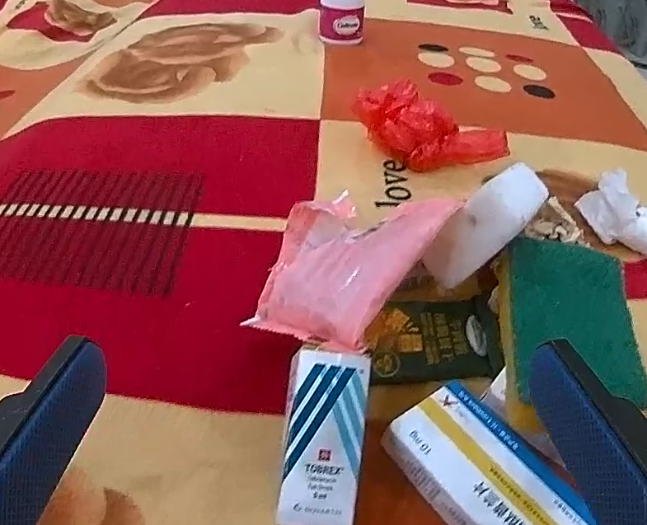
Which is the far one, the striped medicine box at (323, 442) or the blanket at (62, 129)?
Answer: blanket
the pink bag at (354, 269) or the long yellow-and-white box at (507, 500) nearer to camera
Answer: long yellow-and-white box
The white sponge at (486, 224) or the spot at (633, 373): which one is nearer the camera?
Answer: spot at (633, 373)
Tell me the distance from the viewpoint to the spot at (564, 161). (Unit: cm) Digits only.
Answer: 38.6
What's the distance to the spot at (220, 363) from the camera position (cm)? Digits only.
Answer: 24.9
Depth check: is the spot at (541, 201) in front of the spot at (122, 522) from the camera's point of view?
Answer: Nope.
